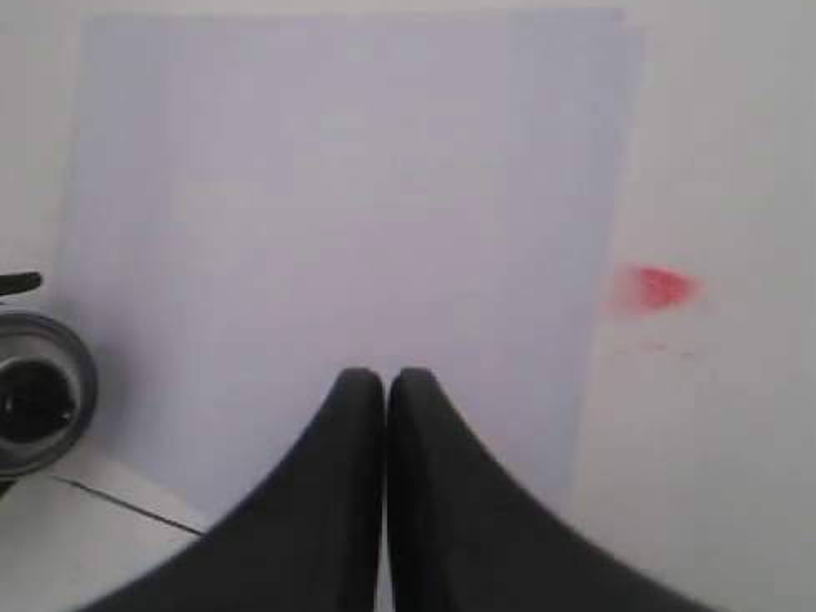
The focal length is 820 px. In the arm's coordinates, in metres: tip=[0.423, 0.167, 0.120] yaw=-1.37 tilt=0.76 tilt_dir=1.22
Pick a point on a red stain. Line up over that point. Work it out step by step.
Red stain: at (653, 287)
Going straight down, the gripper lands at: (680, 374)
Offset right in the image ≈ -0.008 m
Offset up in the image ≈ 0.024 m
Image right, in the arm's axes = (cos(yaw), sin(yaw)) = (cos(-1.37), sin(-1.37)) = (0.199, -0.980)
Image up, in the arm's axes = (-sin(yaw), cos(yaw)) = (0.980, 0.199)
Move = offset right × image right + offset up × image up = -0.008 × (0.199, -0.980) + 0.024 × (0.980, 0.199) = (0.022, 0.013) m
Goal = tip + move = (0.423, 0.167) + (0.022, 0.013) = (0.445, 0.180) m
Distance to move = √(0.022² + 0.013²) = 0.026 m
Already lined up (within 0.02 m)? 0.026 ≥ 0.02, so no
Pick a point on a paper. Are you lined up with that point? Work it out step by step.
Paper: at (339, 192)
Going straight down, the gripper lands at: (680, 374)
Offset right in the image ≈ -0.127 m
Offset up in the image ≈ 0.054 m
Image right, in the arm's axes = (cos(yaw), sin(yaw)) = (cos(-1.37), sin(-1.37)) = (0.199, -0.980)
Image up, in the arm's axes = (-sin(yaw), cos(yaw)) = (0.980, 0.199)
Move = offset right × image right + offset up × image up = -0.127 × (0.199, -0.980) + 0.054 × (0.980, 0.199) = (0.028, 0.135) m
Goal = tip + move = (0.423, 0.167) + (0.028, 0.135) = (0.451, 0.302) m
Distance to move = √(0.028² + 0.135²) = 0.138 m
Lined up (within 0.02 m)? 0.138 ≥ 0.02, so no
